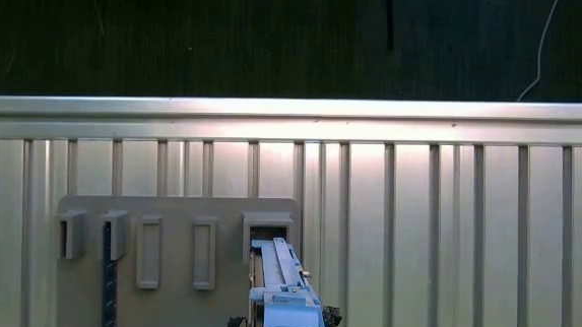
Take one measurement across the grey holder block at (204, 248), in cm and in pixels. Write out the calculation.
Real span ≈ 6.0 cm
Edge pixels: (203, 290), (205, 218)
Span in pixels = √((205 − 203)² + (290 − 218)²) = 72 px
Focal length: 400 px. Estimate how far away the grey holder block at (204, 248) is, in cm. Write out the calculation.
Distance from the camera = focal length × real span ÷ span in pixels = 400 × 6.0 ÷ 72 = 33.3 cm
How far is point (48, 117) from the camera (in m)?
0.349
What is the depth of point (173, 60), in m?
1.166
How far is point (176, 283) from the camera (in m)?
0.338
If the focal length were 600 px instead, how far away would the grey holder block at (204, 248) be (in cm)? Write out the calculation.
Distance from the camera = focal length × real span ÷ span in pixels = 600 × 6.0 ÷ 72 = 50.0 cm
